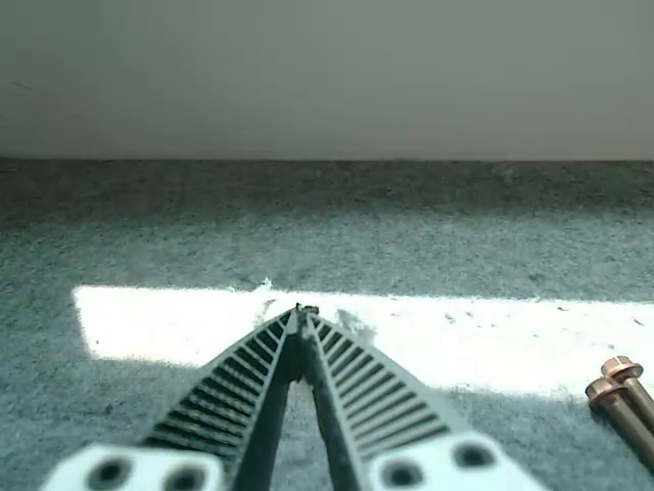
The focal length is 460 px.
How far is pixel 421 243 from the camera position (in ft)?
1.148

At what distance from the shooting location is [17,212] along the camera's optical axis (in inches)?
16.02

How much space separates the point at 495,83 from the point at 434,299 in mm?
222

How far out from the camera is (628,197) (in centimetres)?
39.2

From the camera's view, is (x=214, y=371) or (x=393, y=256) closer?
(x=214, y=371)

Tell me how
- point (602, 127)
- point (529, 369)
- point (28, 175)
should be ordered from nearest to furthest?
point (529, 369)
point (602, 127)
point (28, 175)

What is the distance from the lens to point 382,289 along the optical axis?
1.020 ft

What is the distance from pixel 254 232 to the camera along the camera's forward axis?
0.369 metres

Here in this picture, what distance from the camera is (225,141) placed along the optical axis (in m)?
0.467

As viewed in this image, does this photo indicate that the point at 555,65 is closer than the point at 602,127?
Yes

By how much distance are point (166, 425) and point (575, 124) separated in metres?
0.451

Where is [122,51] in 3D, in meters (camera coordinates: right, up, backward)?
(-0.186, 0.176, -0.420)

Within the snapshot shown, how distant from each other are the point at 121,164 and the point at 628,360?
459mm

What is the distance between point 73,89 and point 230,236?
23.6cm

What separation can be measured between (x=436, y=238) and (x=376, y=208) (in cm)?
6.2

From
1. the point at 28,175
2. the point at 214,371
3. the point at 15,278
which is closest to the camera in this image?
the point at 214,371

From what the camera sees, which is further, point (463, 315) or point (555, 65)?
point (555, 65)

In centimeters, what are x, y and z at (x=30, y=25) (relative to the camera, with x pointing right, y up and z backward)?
(-26.6, 19.8, -41.1)

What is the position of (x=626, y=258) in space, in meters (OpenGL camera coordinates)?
(0.213, -0.009, -0.329)

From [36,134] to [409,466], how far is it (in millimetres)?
536

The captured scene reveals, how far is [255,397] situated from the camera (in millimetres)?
97

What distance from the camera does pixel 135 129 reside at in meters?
0.467

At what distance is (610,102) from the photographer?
41.0 centimetres
